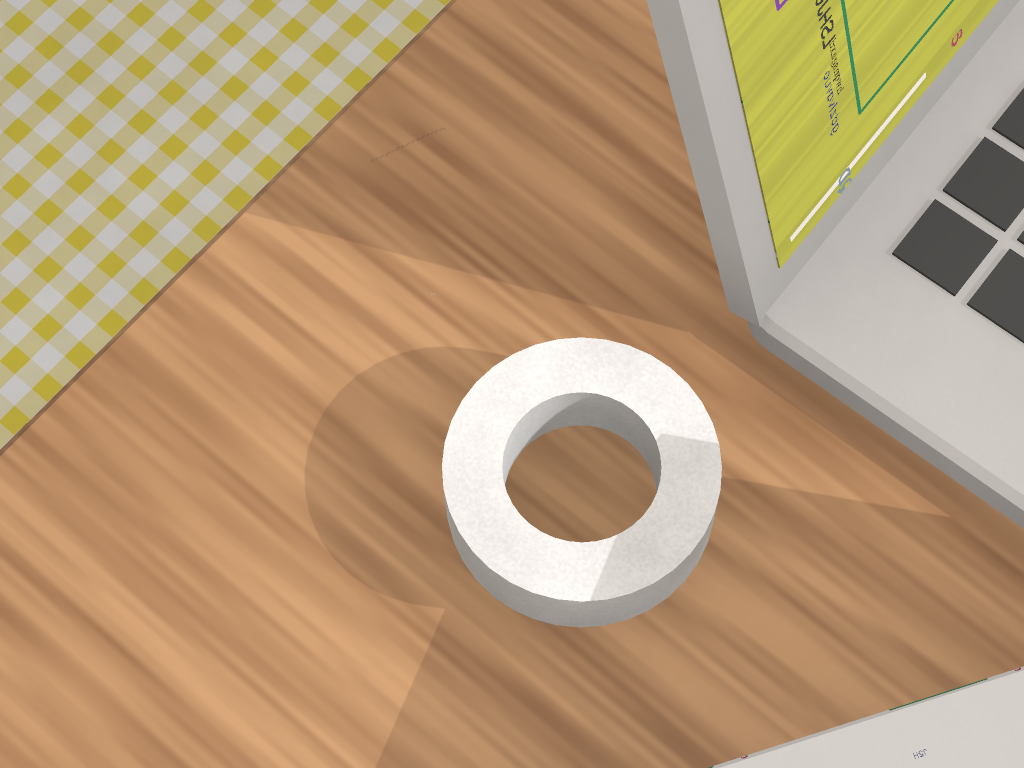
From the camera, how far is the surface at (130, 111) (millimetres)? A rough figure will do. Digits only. 1202
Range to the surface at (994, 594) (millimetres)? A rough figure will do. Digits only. 451
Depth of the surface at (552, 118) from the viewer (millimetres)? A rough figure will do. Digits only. 494
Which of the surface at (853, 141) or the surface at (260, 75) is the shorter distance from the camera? surface at (853, 141)
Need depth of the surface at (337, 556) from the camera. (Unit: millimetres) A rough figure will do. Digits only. 456
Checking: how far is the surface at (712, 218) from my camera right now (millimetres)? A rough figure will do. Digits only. 436
